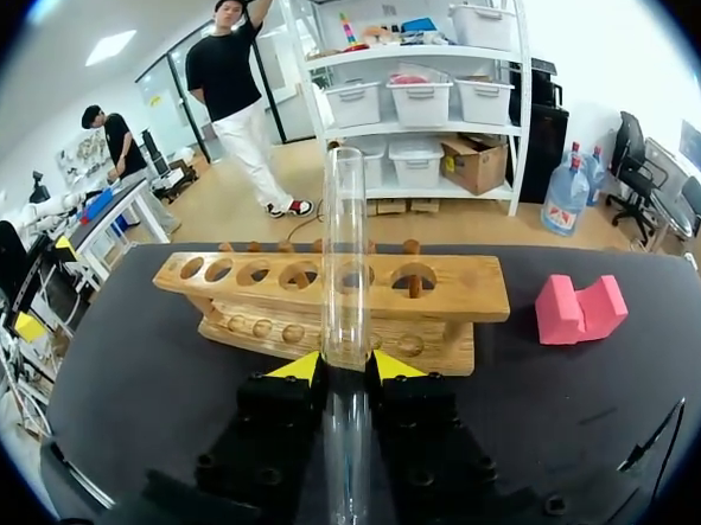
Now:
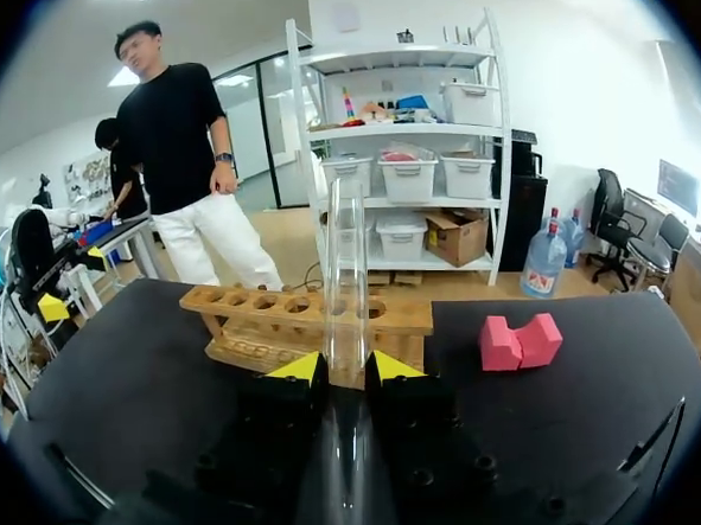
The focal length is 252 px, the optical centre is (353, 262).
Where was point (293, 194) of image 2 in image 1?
[298, 128]
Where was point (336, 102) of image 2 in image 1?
[334, 29]
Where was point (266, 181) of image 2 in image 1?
[268, 119]
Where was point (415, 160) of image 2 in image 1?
[428, 82]
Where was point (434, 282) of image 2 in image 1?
[452, 210]
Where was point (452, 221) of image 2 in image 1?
[470, 146]
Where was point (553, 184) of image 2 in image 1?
[574, 117]
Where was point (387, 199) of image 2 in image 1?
[399, 124]
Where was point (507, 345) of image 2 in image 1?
[575, 318]
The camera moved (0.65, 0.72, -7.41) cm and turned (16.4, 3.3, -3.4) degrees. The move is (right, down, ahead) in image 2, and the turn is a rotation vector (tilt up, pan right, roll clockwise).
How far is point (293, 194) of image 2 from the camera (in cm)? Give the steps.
Match in image 1: (298, 128)
Lens distortion: too large to triangulate
Estimated depth ≈ 350.2 cm
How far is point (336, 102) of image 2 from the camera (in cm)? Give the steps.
Match in image 1: (334, 29)
Lens distortion: too large to triangulate
Estimated depth ≈ 153.0 cm
